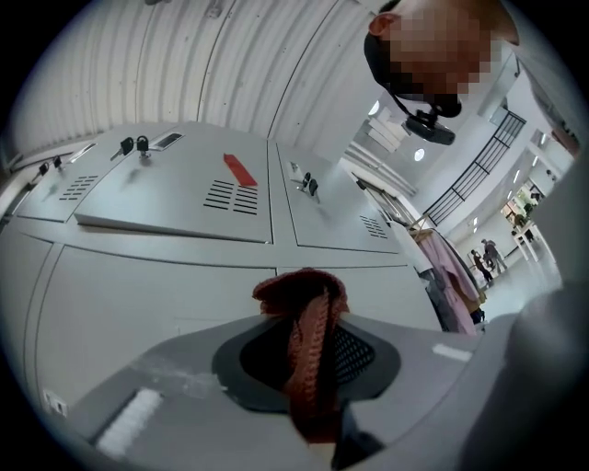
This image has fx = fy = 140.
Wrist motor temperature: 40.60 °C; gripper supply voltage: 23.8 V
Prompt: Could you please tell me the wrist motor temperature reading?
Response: 40.60 °C

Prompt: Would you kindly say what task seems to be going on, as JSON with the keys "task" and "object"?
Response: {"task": "holding or moving a piece of fabric with the gripper", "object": "rust-red knitted cloth"}

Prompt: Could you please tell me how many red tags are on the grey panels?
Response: One red tag

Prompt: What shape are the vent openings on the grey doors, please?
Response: Narrow, elongated slots

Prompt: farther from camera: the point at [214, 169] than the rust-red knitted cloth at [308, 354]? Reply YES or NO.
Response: YES

